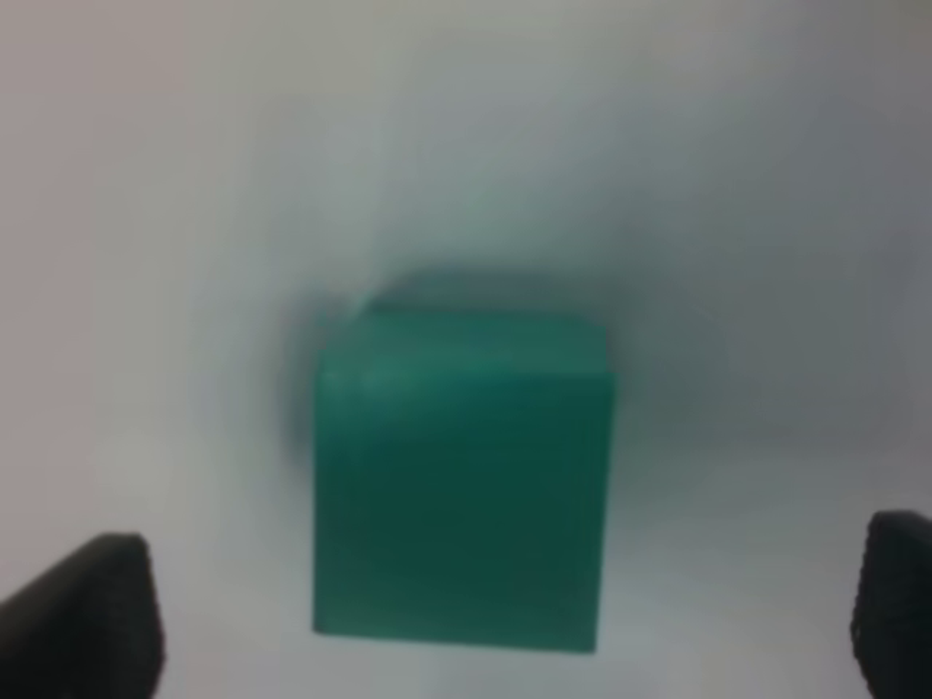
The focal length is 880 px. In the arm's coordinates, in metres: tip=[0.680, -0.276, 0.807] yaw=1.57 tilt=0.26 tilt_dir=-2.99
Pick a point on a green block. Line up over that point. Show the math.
Green block: at (463, 421)
Going straight down, the gripper lands at: (487, 559)
Offset right in the image ≈ -0.003 m
Offset up in the image ≈ 0.020 m
Image right, in the arm's axes = (cos(yaw), sin(yaw)) = (cos(1.57), sin(1.57)) = (0.001, 1.000)
Image up, in the arm's axes = (-sin(yaw), cos(yaw)) = (-1.000, 0.001)
Move = offset right * image right + offset up * image up = -0.003 * (0.001, 1.000) + 0.020 * (-1.000, 0.001) = (-0.020, -0.003) m
Goal = tip + move = (0.680, -0.276) + (-0.020, -0.003) = (0.660, -0.279) m
Distance to move = sqrt((-0.020)^2 + (-0.003)^2) = 0.02022 m
Lined up before the move (within 0.02 m)? 0.02022 >= 0.02, so no
